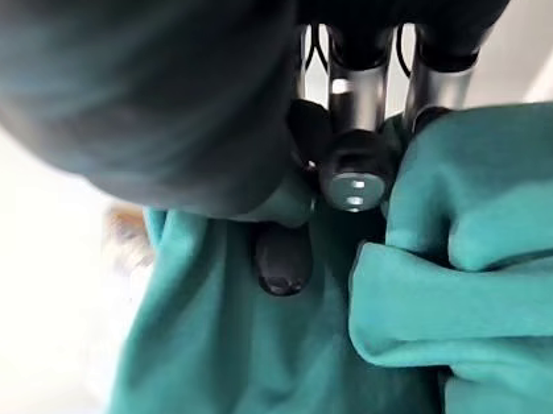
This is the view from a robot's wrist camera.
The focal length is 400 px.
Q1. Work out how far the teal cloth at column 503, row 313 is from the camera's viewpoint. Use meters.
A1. 0.062 meters, roughly.

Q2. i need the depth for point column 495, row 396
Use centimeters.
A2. The camera is 6.6 centimeters from point column 495, row 396.

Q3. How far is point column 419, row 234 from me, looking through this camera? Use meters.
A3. That's 0.077 meters.

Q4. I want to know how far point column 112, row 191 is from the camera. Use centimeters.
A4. I'd say 6.8 centimeters.

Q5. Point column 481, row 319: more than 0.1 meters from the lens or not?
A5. no

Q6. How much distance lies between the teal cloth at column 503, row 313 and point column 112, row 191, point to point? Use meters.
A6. Roughly 0.067 meters.

